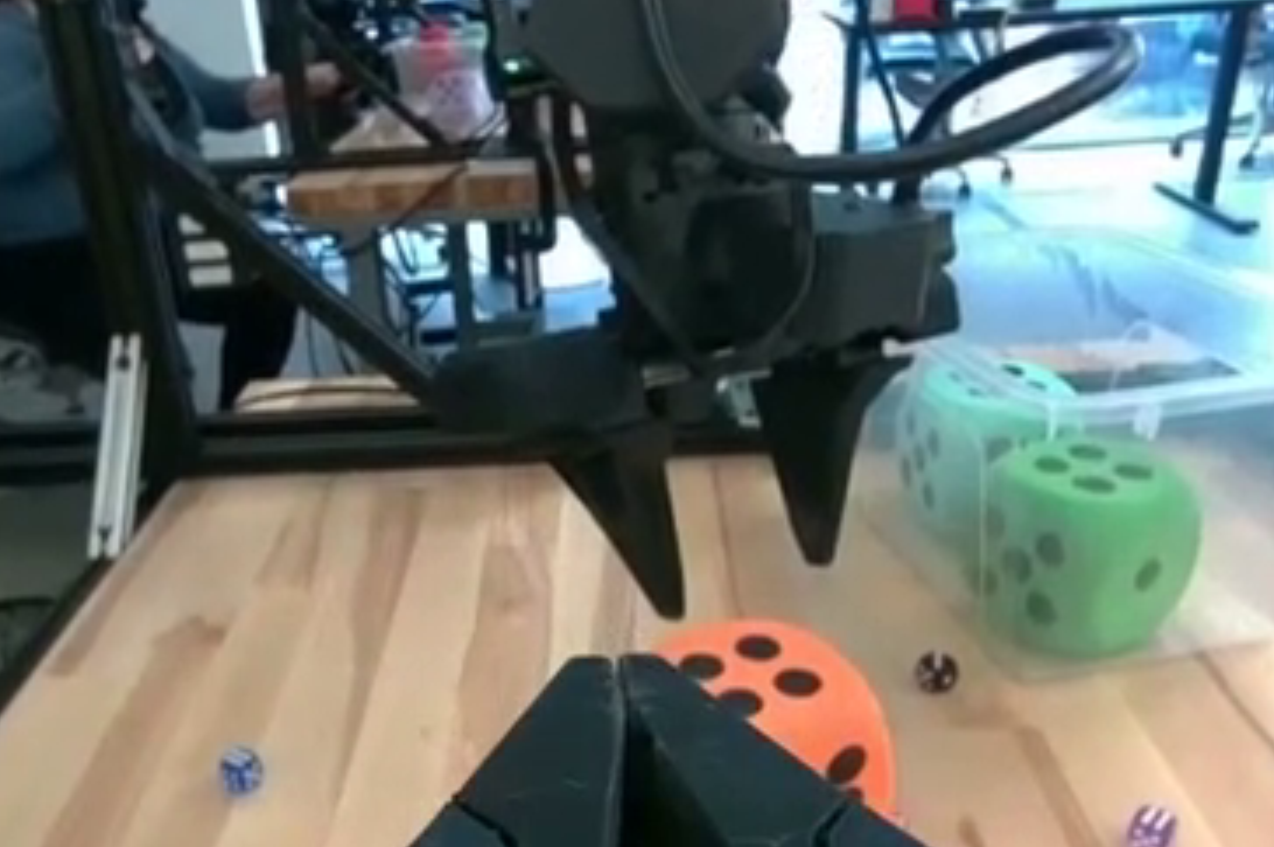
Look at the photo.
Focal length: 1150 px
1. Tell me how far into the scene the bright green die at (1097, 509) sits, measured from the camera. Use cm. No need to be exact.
48
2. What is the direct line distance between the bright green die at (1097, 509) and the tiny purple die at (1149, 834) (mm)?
136
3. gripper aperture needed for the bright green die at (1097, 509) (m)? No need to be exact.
0.09
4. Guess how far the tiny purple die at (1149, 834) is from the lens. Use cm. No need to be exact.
43
